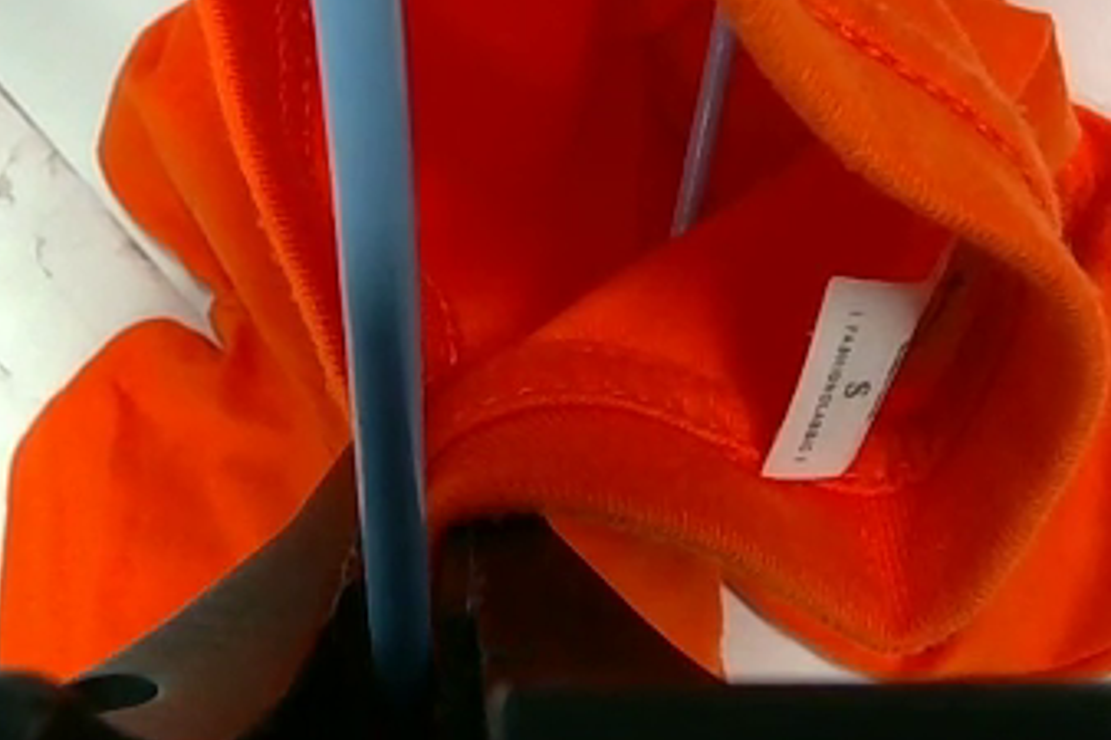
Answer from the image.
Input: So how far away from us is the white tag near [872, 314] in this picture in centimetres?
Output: approximately 14.1cm
